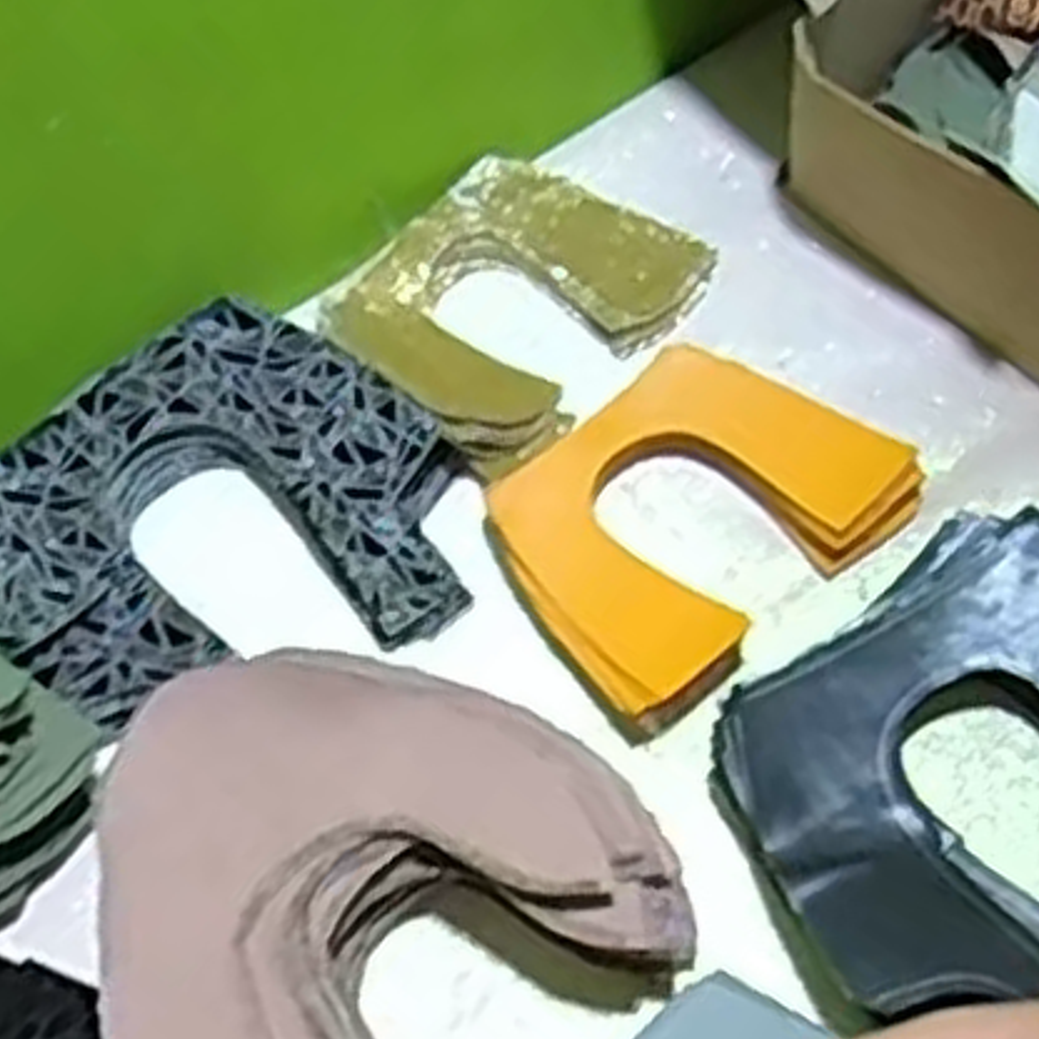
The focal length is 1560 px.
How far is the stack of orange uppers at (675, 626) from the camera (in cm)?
64.6
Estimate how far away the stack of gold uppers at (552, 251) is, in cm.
72.7
